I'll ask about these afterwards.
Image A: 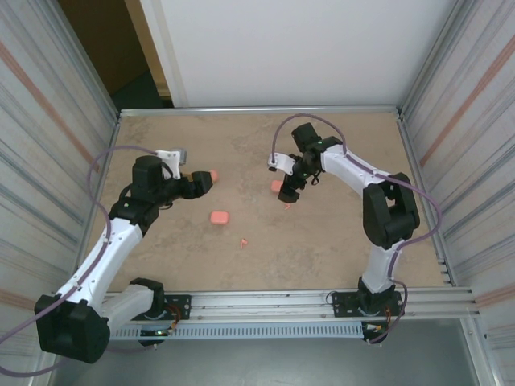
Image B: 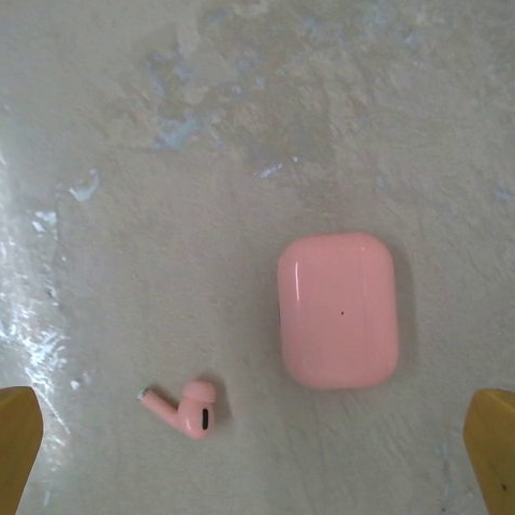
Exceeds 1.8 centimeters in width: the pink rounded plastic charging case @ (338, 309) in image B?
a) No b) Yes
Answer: b)
